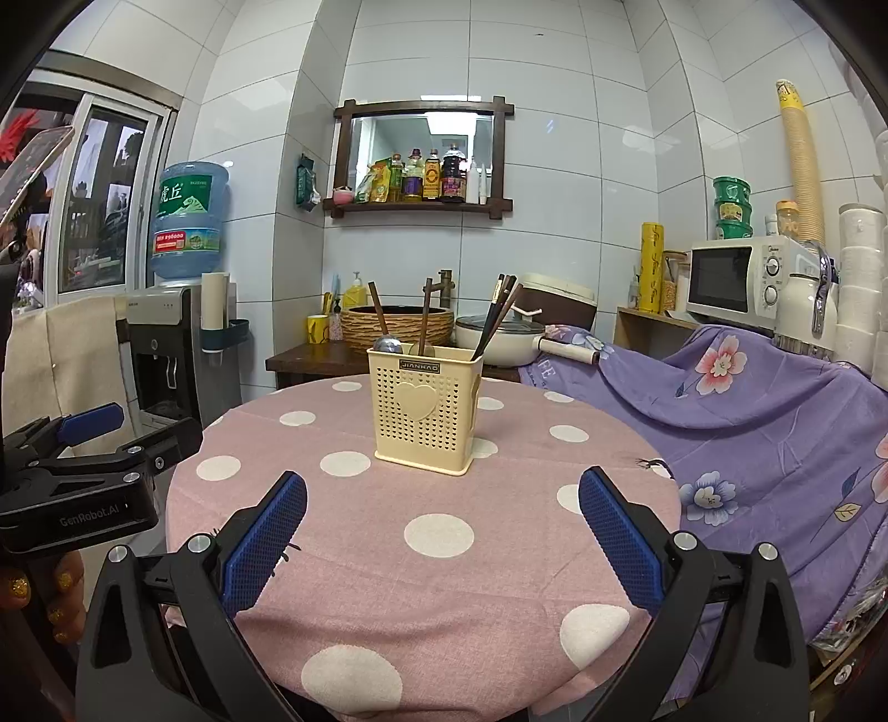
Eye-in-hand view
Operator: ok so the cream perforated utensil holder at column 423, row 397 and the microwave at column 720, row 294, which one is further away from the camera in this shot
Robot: the microwave
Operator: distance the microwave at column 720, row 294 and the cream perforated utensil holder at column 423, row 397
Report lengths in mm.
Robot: Roughly 951 mm in a straight line.
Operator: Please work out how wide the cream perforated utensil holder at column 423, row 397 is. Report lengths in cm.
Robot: Somewhere near 13.6 cm.
